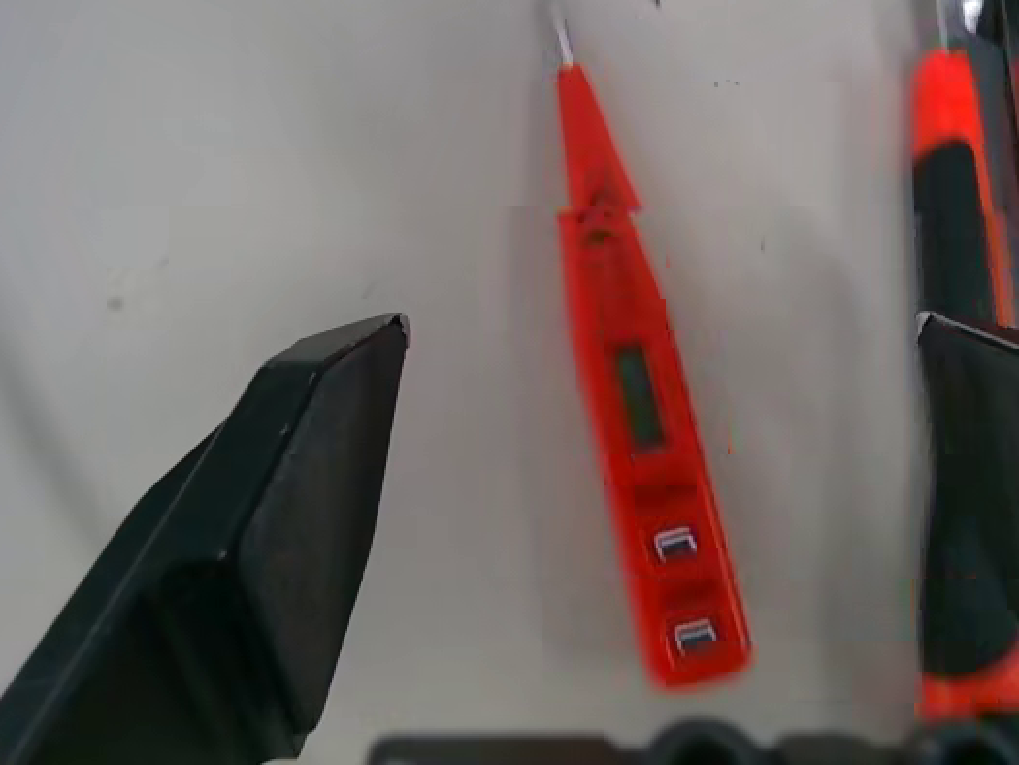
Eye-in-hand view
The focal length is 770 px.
Input: In the real world, how wide is the slim orange tester pen, in mm?
Output: Roughly 17 mm.
Input: From end to end, how long is the slim orange tester pen, in mm?
Output: Roughly 109 mm.
